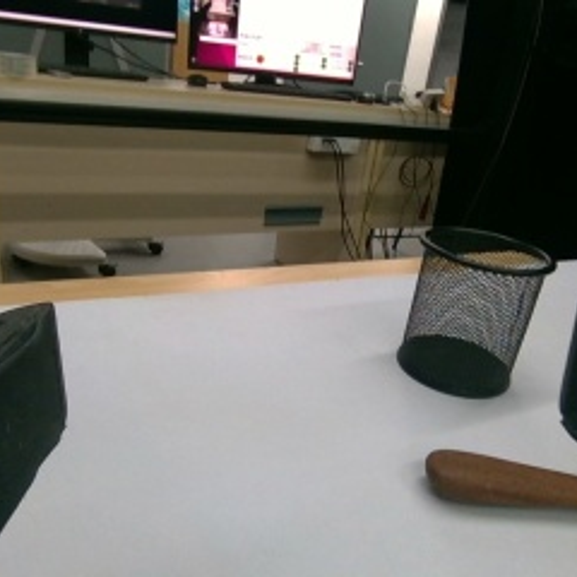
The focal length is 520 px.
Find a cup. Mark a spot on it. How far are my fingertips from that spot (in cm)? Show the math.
Where the fingertips would meet: at (302, 323), depth ≈ 11.4 cm
Cup: at (482, 275), depth ≈ 32.9 cm
Ahead = object depth - fingertip depth = 32.9 - 11.4 = 21.5 cm
Right of the fingertips ≈ 13.2 cm
Down from the fingertips ≈ -1.6 cm
Distance = √(ahead² + right² + down²) = √(21.5² + 13.2² + (-1.6)²) = 25.3 cm
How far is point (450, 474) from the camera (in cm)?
26.3
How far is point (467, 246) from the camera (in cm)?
39.7
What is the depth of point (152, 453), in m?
0.279
